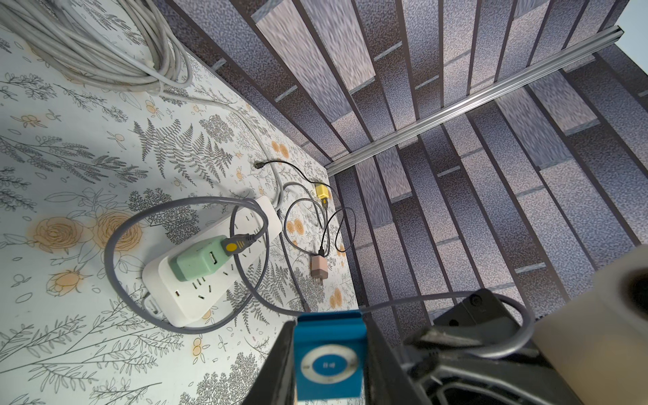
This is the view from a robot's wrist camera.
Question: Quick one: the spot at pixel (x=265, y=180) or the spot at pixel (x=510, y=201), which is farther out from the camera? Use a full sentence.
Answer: Out of the spot at pixel (x=510, y=201) and the spot at pixel (x=265, y=180), the one further from the camera is the spot at pixel (x=510, y=201).

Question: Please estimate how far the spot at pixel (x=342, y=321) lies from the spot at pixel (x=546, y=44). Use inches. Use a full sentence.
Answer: In the real scene, the spot at pixel (x=342, y=321) and the spot at pixel (x=546, y=44) are separated by 38.1 in, point to point.

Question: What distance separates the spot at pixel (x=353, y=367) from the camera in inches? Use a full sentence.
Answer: In this image, the depth of the spot at pixel (x=353, y=367) is roughly 3.2 in.

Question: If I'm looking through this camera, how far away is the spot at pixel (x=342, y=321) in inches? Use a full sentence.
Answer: The spot at pixel (x=342, y=321) lies at roughly 3.3 in from the camera.

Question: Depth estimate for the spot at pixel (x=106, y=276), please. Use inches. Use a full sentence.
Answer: As far as I can tell, the spot at pixel (x=106, y=276) is 8.2 in from the camera.

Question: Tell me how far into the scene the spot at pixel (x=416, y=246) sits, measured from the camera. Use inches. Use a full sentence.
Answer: The distance from the camera to the spot at pixel (x=416, y=246) is 29.8 in.

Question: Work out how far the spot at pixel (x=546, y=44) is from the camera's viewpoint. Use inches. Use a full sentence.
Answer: From where the picture was taken, the spot at pixel (x=546, y=44) is about 25.8 in away.

